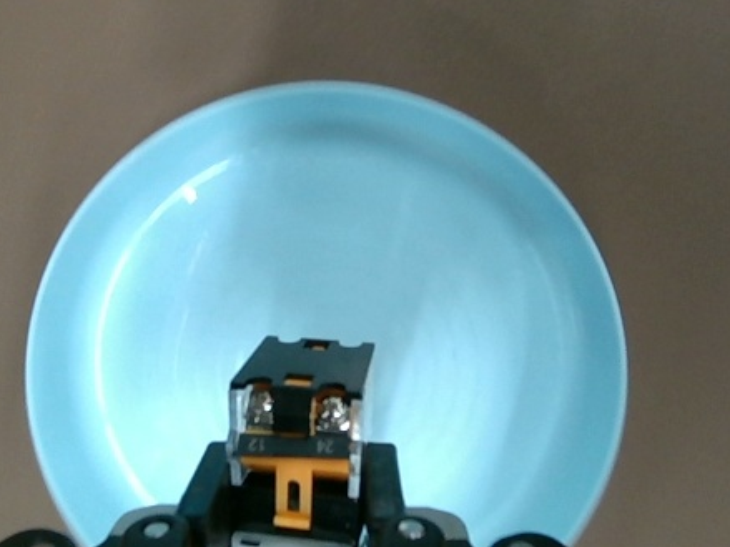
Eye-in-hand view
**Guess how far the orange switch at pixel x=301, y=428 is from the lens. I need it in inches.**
5.3 in, roughly.

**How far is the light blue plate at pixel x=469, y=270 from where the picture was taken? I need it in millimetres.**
Roughly 212 mm from the viewpoint.

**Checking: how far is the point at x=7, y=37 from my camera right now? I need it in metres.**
Looks like 0.200 m.

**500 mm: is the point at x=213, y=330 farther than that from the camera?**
no

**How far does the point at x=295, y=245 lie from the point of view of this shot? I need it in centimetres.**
Maybe 20.8 cm.

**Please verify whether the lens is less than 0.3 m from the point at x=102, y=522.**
yes

